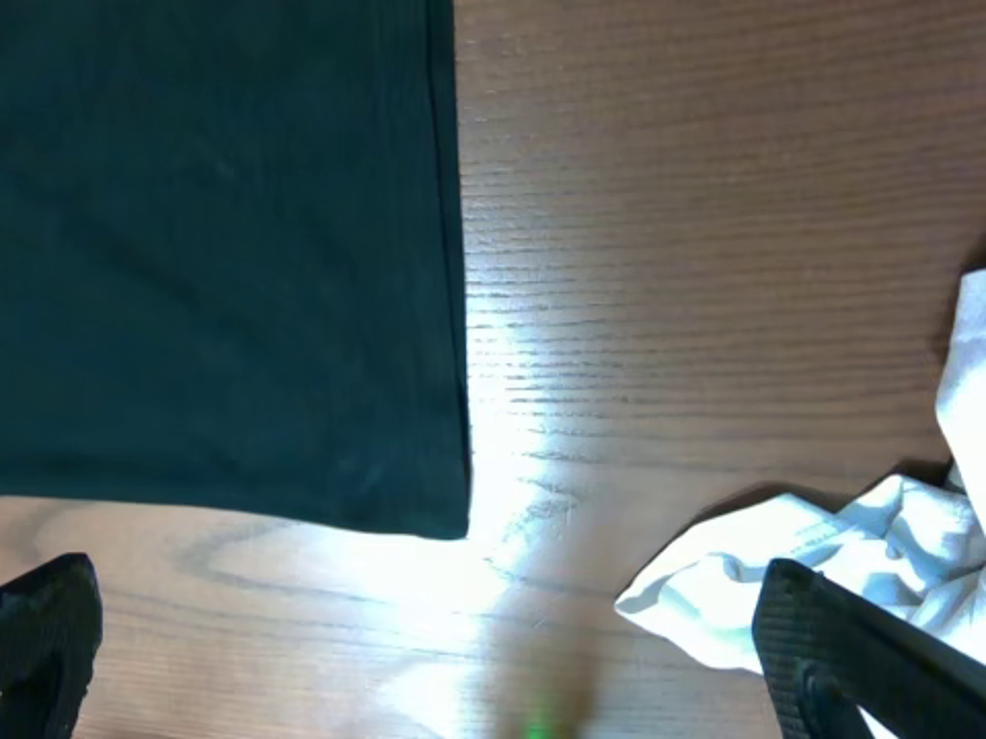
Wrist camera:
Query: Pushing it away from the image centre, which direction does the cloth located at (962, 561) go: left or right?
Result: right
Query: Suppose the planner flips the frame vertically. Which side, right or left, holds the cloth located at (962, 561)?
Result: right
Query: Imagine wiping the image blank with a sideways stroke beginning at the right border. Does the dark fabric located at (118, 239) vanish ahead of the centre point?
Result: no
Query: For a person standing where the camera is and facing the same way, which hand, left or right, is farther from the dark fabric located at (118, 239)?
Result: right
